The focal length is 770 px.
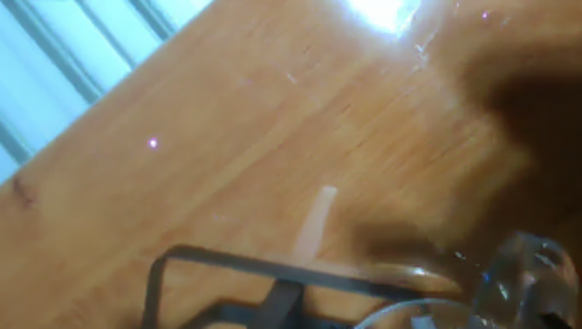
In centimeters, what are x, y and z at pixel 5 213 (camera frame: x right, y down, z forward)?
(-13.0, 2.2, 36.8)

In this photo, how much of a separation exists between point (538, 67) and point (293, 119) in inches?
4.12

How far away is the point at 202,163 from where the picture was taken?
0.345 metres

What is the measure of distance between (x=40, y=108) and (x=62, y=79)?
0.017m

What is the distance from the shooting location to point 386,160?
1.082 feet

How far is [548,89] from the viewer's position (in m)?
0.311

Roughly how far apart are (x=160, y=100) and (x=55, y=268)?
0.312 feet

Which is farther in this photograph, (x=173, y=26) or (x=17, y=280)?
(x=17, y=280)

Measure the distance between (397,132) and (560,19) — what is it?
3.17 inches

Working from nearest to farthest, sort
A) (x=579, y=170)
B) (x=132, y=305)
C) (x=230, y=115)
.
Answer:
(x=579, y=170) < (x=230, y=115) < (x=132, y=305)

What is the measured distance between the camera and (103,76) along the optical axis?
350mm

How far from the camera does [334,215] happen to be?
339 mm

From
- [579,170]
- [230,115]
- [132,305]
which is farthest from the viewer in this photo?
[132,305]

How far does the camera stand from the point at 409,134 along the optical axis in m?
0.326

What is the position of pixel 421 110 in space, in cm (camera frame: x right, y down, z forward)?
(5.5, -2.3, 32.3)

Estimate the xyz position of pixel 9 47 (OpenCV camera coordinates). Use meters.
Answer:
(-0.124, -0.052, 0.355)

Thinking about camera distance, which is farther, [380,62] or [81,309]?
[81,309]

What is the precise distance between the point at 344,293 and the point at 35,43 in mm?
176

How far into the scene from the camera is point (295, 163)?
33.8 cm

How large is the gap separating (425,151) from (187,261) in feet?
0.390

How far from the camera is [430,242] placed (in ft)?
1.096

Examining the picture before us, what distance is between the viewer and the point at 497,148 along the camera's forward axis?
320mm

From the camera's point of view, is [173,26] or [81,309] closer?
[173,26]
